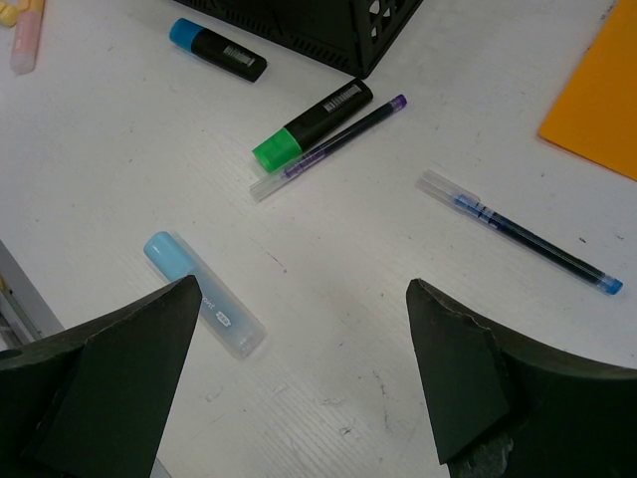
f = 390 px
If you nudge a selection box from the blue pen at (432, 183) to the translucent pale blue cylindrical tube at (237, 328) on this image using arrow keys, do you press left or right?
=> Left
As the camera sees it, on which side, right or left, is the green cap at (280, 148) free to be touched without a sideways swipe also catching the blue pen at (432, 183)?
=> Left
Reading the picture upward from its lower edge, which comes last, the blue pen at (432, 183) or the translucent pale blue cylindrical tube?
=> The blue pen
